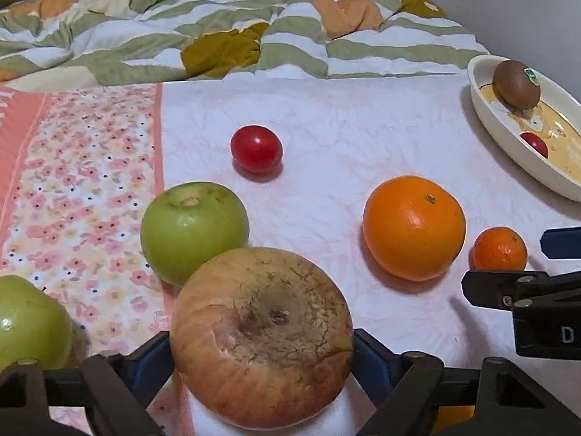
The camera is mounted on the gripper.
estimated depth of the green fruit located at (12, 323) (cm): 13.2
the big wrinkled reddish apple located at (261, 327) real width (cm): 6.4
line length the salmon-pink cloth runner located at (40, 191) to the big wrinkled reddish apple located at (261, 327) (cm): 19.3
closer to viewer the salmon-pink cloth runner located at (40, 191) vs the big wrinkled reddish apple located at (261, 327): big wrinkled reddish apple
